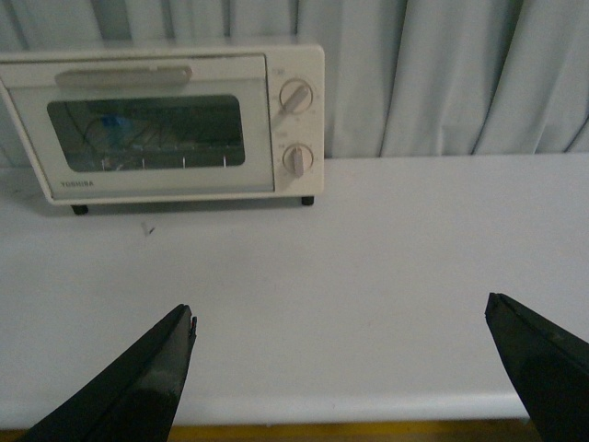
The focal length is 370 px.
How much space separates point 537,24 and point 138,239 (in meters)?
0.66

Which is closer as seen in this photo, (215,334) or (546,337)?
(546,337)

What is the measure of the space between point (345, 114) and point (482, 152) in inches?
10.61

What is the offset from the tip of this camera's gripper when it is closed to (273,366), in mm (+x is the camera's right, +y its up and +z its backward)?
(-28, -112, -251)

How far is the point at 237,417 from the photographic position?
12.39 inches

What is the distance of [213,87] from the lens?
0.45m

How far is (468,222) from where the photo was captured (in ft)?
1.84

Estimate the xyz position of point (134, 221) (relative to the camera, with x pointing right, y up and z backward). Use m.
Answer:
(-0.233, 0.006, -0.533)

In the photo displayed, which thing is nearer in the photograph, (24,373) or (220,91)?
(24,373)

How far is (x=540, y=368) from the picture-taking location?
0.08 metres

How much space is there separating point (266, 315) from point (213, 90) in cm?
27.8

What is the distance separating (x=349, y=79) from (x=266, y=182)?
237mm

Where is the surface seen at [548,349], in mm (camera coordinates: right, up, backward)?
(54, -27, -78)

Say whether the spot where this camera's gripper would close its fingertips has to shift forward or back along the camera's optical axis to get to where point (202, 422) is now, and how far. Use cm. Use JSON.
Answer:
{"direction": "forward", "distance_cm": 21.3}

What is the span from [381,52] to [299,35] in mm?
136

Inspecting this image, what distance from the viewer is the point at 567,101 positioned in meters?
0.62

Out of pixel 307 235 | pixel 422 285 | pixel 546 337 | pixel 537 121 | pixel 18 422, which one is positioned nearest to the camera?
pixel 546 337

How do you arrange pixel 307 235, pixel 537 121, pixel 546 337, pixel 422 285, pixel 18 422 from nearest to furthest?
pixel 546 337, pixel 18 422, pixel 422 285, pixel 307 235, pixel 537 121

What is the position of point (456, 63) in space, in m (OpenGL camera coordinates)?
(0.256, 0.257, -0.578)

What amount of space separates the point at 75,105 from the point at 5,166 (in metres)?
0.32

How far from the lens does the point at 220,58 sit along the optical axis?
1.420ft

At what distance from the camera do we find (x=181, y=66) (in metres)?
0.44

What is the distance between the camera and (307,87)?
1.466ft

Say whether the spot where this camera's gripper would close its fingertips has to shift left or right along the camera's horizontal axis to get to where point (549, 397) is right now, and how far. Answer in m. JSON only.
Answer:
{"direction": "right", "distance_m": 0.047}

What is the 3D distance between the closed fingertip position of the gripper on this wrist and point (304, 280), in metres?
0.33

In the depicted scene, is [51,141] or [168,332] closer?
[168,332]

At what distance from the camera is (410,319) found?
1.283 feet
